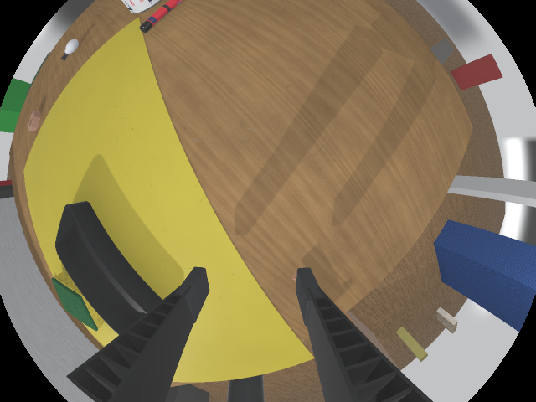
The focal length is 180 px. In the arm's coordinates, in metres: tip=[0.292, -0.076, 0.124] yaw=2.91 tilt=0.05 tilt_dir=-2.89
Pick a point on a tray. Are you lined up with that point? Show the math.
Tray: at (96, 274)
Where the gripper would land: (252, 265)
Gap right in the image ≈ -0.187 m
Gap up in the image ≈ -0.031 m
Image right, in the arm's axes = (cos(yaw), sin(yaw)) = (cos(2.91), sin(2.91)) = (-0.973, 0.230)
Image up, in the arm's axes = (-sin(yaw), cos(yaw)) = (-0.230, -0.973)
Move = gap right × image right + gap up × image up = -0.187 × (-0.973, 0.230) + (-0.031) × (-0.230, -0.973) = (0.189, -0.013) m
New position = tip + move = (0.292, -0.076) + (0.189, -0.013) = (0.481, -0.089) m
Distance to move = √(0.189² + (-0.013)²) = 0.189 m
Lined up (within 0.02 m)? 0.189 ≥ 0.02, so no
